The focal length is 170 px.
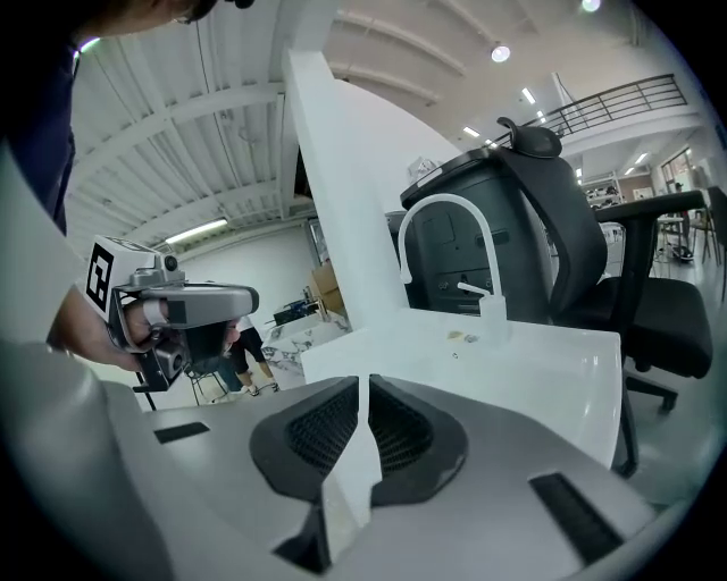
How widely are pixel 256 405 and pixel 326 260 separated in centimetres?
228.2

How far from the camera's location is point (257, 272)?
3.419m

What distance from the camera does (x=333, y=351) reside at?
55.7 cm

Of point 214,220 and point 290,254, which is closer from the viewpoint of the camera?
point 214,220

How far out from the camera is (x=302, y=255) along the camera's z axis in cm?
375.4

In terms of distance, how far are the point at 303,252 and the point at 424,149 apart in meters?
3.092

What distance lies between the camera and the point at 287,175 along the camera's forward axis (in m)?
2.009

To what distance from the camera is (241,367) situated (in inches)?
61.31

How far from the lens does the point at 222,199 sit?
2023mm

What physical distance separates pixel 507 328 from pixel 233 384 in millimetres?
2585

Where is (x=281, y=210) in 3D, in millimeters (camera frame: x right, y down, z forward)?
(-1648, -1694, 2995)

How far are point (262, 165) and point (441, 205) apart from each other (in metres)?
2.575

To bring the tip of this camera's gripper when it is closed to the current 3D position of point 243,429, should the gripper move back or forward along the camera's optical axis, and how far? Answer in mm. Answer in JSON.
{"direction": "back", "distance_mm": 65}

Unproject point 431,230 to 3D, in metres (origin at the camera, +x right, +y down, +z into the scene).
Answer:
(0.305, -0.300, 0.732)

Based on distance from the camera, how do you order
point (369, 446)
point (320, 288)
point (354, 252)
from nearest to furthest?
point (369, 446) → point (354, 252) → point (320, 288)

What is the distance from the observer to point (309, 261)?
3.802 m

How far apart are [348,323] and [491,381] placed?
2.470 feet

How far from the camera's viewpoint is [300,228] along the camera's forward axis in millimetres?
3731

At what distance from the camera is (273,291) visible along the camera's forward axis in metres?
3.539

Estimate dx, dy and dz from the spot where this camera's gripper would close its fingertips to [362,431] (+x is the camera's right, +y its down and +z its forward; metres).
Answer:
(0.004, 0.170, 0.133)

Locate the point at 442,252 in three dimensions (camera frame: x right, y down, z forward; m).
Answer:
(0.348, -0.195, 0.718)

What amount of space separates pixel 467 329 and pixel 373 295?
1.276 ft

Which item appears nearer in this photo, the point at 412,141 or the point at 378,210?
the point at 378,210

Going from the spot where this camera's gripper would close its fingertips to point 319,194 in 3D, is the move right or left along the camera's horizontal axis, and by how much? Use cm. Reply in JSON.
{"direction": "left", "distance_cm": 19.2}

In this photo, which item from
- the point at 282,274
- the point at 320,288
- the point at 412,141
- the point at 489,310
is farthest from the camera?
the point at 282,274

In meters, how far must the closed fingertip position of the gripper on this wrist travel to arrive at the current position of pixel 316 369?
0.415
